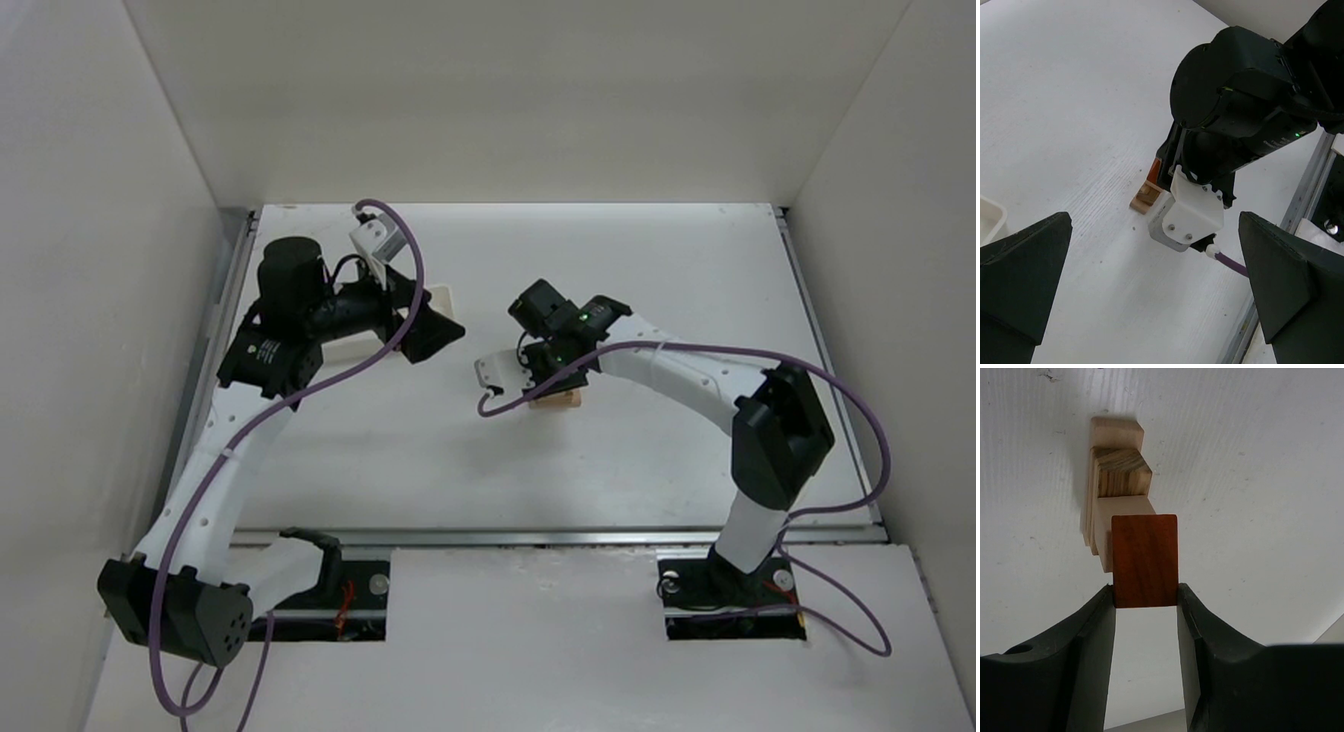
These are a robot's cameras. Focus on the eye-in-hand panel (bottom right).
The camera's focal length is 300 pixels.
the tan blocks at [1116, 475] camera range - 159 mm
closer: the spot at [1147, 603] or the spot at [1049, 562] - the spot at [1147, 603]
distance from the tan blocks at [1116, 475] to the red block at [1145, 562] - 54 mm
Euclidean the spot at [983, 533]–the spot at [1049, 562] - 52 mm
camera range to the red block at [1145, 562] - 134 mm
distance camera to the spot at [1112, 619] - 132 mm
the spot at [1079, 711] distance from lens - 79 mm
